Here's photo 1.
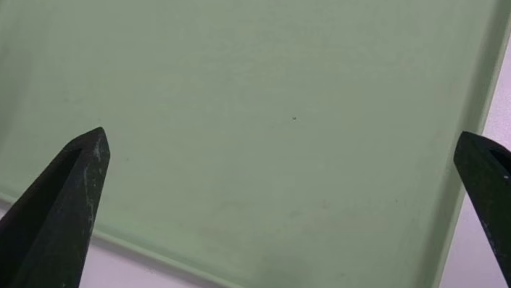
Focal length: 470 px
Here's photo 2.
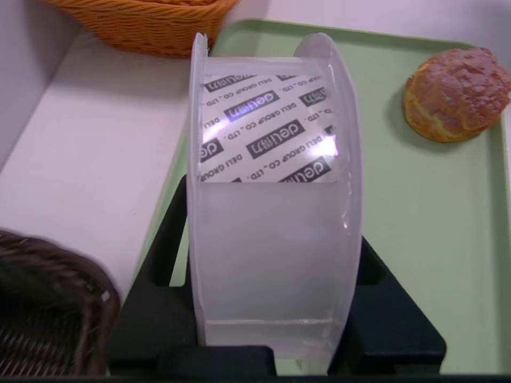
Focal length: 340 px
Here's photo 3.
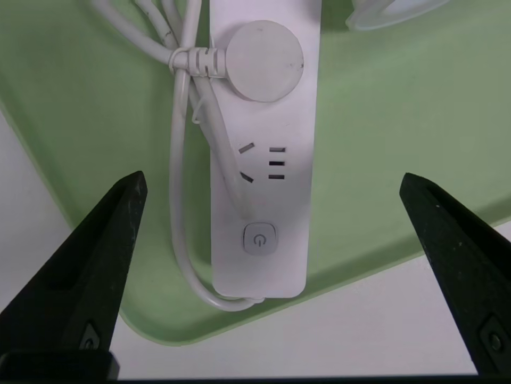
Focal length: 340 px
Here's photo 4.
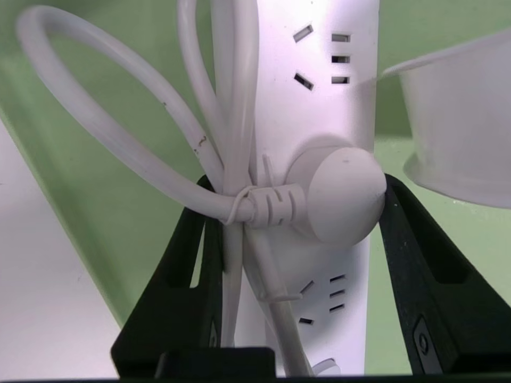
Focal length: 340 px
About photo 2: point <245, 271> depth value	0.074 m.
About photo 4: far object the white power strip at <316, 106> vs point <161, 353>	The white power strip at <316, 106>.
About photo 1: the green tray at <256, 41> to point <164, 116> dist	0.063 m.
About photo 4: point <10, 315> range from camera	0.195 m.
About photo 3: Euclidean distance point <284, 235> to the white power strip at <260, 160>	0.038 m.
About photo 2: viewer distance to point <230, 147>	0.077 m.
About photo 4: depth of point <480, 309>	0.075 m.
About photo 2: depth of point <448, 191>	0.295 m.
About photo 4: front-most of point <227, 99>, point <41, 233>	Point <227, 99>.
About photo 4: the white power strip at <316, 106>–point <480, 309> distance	0.076 m.
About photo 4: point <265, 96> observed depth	0.108 m.
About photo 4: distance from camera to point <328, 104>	0.117 m.
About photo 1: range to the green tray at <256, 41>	0.250 m.
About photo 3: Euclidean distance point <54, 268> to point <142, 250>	0.128 m.
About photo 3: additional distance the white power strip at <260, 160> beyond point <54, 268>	0.083 m.
